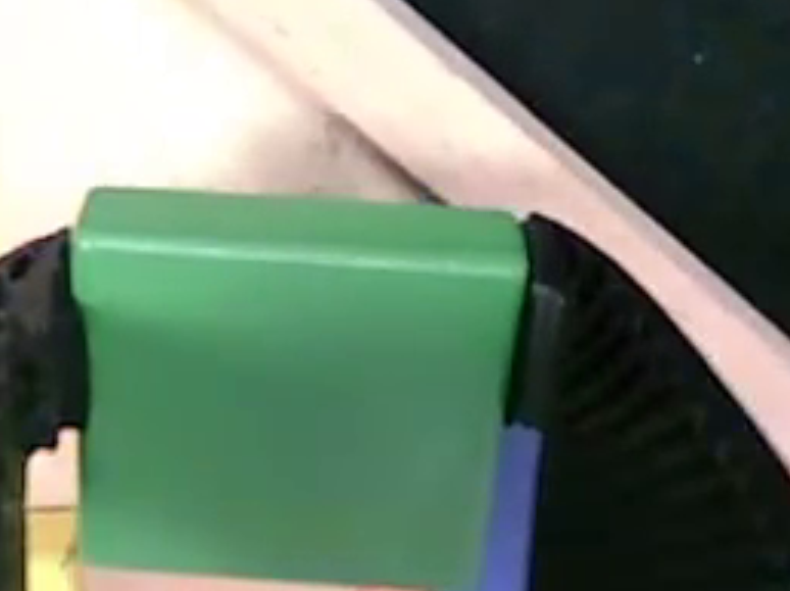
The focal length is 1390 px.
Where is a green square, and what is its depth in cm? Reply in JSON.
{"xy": [298, 356], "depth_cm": 11.9}
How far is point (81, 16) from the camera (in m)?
0.133
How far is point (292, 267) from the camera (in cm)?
11.6
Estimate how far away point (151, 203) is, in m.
0.119
